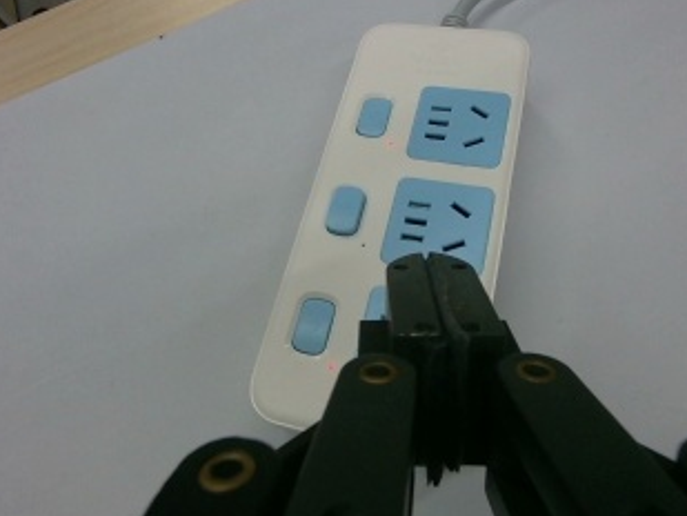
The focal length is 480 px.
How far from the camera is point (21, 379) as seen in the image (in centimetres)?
20.5

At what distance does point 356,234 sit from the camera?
0.547 ft

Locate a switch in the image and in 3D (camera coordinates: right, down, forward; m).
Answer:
(312, 325), at (-0.010, 0.022, 0.157)

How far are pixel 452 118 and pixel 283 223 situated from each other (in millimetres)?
82

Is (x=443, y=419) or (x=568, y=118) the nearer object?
(x=443, y=419)

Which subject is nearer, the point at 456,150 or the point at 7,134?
the point at 456,150

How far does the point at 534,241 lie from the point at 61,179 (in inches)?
8.73

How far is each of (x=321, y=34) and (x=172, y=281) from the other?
0.145 m

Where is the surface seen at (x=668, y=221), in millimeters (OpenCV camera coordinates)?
(125, -14, 175)

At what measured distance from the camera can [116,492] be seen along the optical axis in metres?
0.179

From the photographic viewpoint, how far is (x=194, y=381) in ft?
0.622

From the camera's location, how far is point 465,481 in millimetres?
156

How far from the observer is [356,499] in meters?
0.050

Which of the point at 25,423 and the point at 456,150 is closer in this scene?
the point at 456,150

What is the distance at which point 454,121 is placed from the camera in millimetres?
177

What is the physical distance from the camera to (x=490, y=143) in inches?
6.68

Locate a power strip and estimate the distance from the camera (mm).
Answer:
[405, 194], 169 mm

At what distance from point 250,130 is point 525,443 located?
20.5 centimetres

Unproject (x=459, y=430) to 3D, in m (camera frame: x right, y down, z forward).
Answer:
(0.019, 0.028, 0.078)
